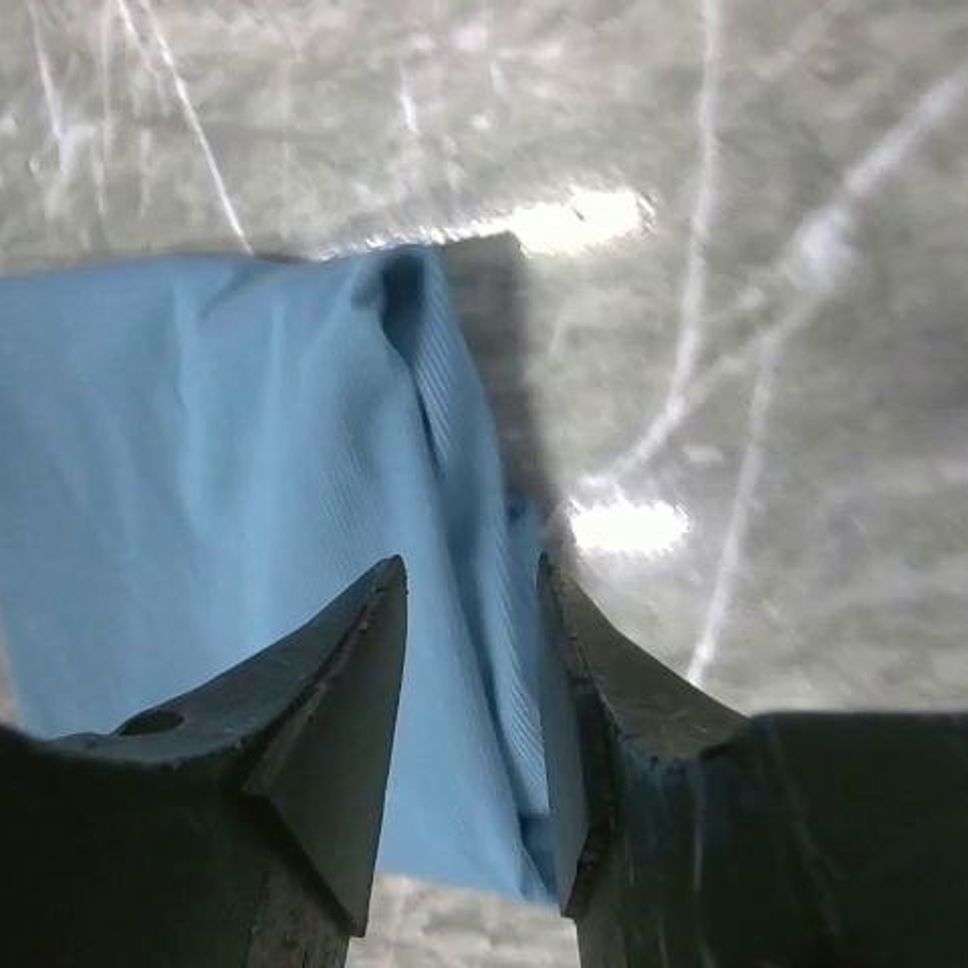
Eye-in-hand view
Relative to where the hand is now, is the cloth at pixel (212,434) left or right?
Left
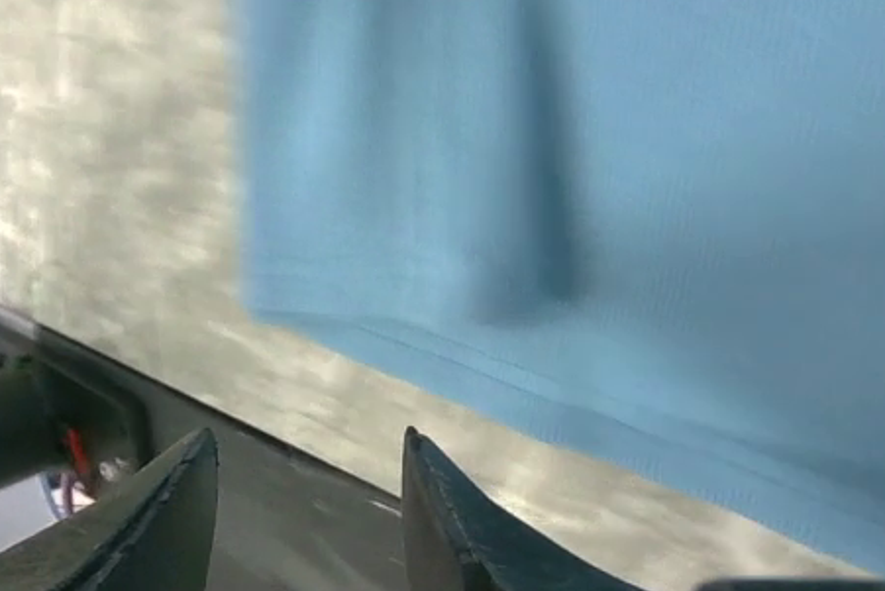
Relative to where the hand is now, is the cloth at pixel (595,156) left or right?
Right
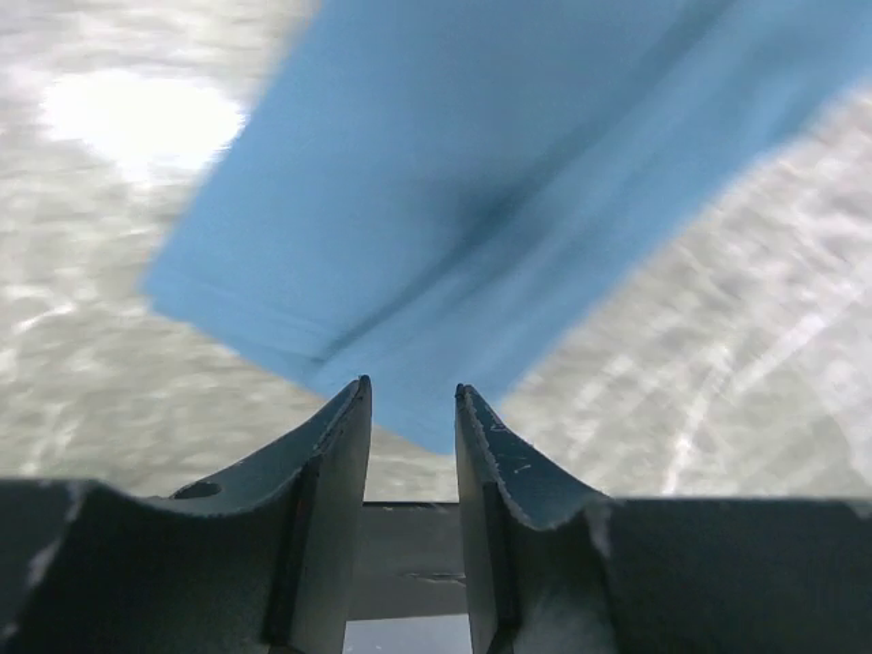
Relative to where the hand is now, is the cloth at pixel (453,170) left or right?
Right
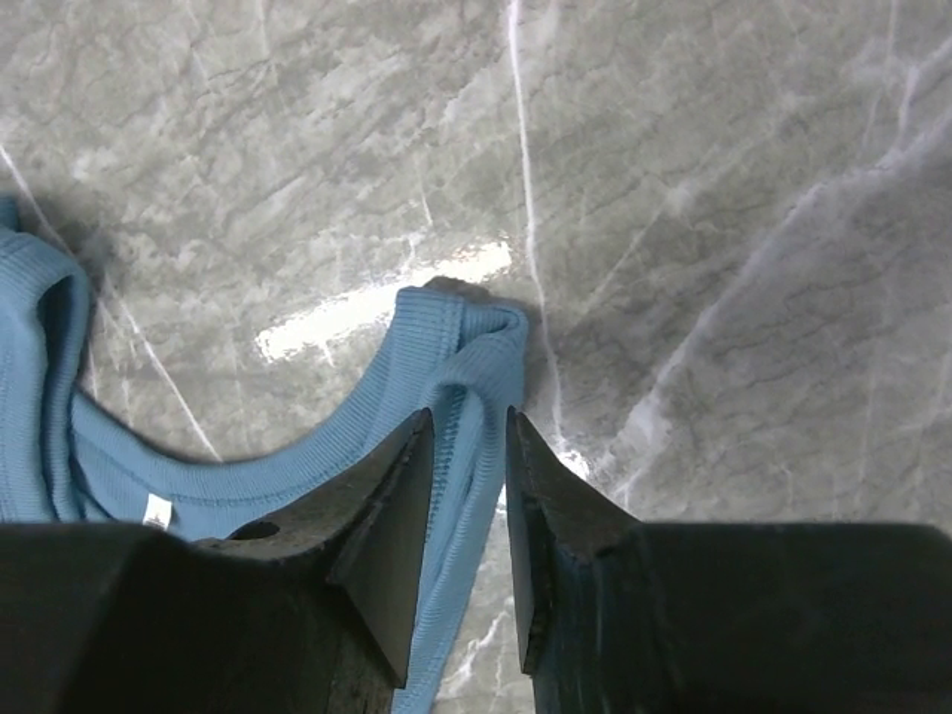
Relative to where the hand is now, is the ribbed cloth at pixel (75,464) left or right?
Left
